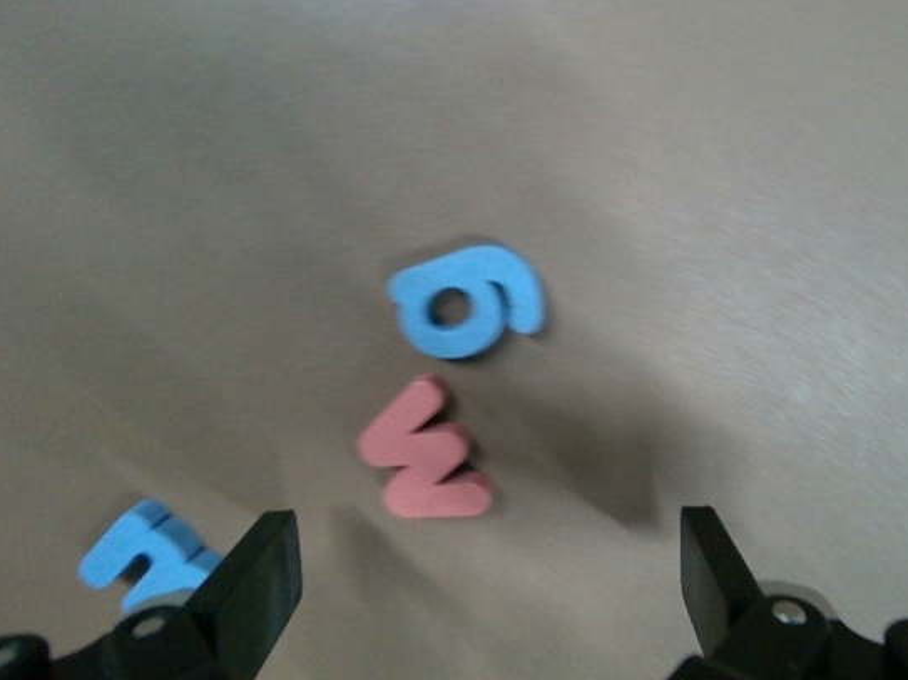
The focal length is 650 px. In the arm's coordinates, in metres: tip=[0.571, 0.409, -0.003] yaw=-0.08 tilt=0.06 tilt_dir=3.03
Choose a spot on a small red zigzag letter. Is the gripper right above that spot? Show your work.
Small red zigzag letter: pixel (398, 438)
Where the gripper would land: (491, 515)
Error right in the picture ≈ -0.021 m
Error up in the picture ≈ 0.022 m
Picture right, in the arm's axes = (cos(yaw), sin(yaw)) = (cos(-0.08), sin(-0.08)) = (0.997, -0.080)
Picture up, in the arm's axes = (-sin(yaw), cos(yaw)) = (0.080, 0.997)
Move = error right · picture right + error up · picture up = -0.021 · (0.997, -0.080) + 0.022 · (0.080, 0.997) = (-0.019, 0.024) m
New position = tip + move = (0.571, 0.409) + (-0.019, 0.024) = (0.552, 0.433) m
Length of the move = √((-0.019)² + 0.024²) = 0.031 m
Lined up (within 0.02 m)? 0.031 ≥ 0.02, so no
